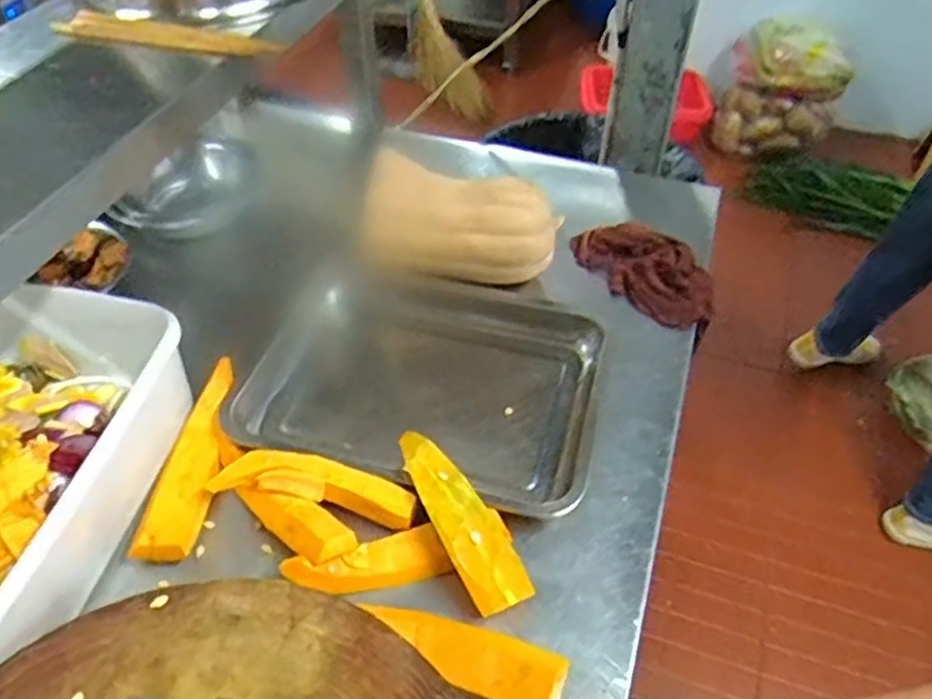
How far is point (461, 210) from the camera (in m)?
0.754
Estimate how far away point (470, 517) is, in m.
0.588
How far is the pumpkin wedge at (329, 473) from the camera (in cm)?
62.1
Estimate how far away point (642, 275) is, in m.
0.852
